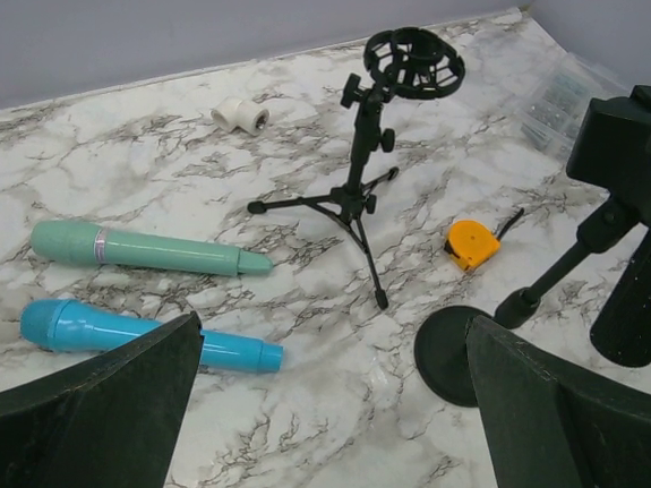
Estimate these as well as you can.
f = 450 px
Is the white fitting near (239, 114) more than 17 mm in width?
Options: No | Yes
Yes

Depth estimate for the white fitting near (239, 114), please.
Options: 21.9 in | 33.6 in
21.9 in

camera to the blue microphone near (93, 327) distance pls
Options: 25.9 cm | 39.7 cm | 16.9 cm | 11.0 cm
39.7 cm

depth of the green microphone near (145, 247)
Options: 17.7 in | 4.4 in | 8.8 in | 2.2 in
17.7 in

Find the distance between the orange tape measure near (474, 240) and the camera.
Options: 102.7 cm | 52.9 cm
52.9 cm

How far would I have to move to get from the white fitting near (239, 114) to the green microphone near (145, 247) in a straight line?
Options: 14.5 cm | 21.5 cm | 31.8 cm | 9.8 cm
21.5 cm

